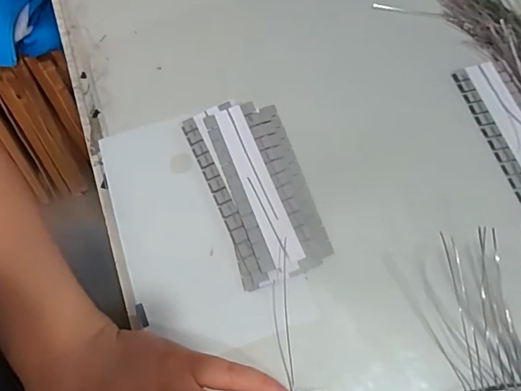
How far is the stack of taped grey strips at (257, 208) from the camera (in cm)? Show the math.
Edges: (225, 102), (292, 275)
Real size ≈ 13.0 cm
Size in pixels = √((292 - 225)² + (275 - 102)²) = 186 px
Focal length ≈ 420 px
Depth = focal length · real size / size in pixels = 420 · 13.0 / 186 = 29.4 cm
